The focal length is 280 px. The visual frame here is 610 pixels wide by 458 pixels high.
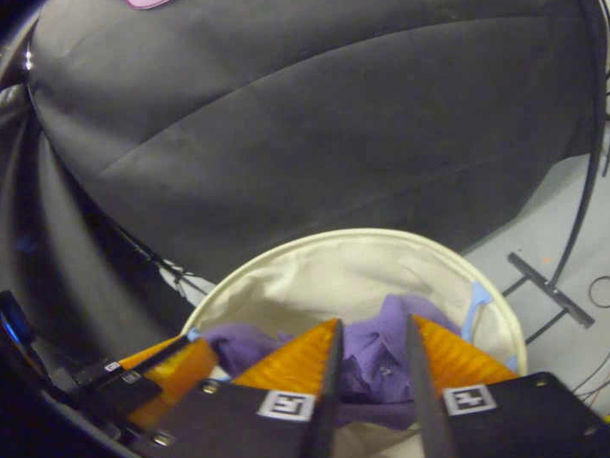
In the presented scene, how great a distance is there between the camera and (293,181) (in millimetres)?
568

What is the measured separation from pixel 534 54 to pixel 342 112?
1.444 ft

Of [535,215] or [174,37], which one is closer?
[174,37]

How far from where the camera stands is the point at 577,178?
26.78 inches

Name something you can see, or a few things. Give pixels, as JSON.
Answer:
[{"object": "hamper", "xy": [349, 233]}, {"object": "black curved frame pole", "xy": [593, 151]}, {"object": "garment", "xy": [375, 365]}]

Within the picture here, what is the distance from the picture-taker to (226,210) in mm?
624

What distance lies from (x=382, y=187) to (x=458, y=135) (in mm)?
214

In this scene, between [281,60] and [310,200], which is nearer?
[281,60]

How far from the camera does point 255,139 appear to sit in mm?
505

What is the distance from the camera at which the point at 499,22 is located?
0.865 ft

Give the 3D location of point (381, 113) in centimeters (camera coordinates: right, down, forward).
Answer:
(13.2, -24.2, 45.1)

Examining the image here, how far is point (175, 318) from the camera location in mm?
665

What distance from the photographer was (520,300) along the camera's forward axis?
69.1cm

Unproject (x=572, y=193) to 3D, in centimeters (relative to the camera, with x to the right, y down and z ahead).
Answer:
(103.2, -14.2, 68.2)

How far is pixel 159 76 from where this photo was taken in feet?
1.322

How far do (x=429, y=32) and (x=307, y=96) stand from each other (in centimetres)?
25.9

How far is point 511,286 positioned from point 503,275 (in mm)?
59

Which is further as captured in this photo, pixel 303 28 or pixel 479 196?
pixel 479 196
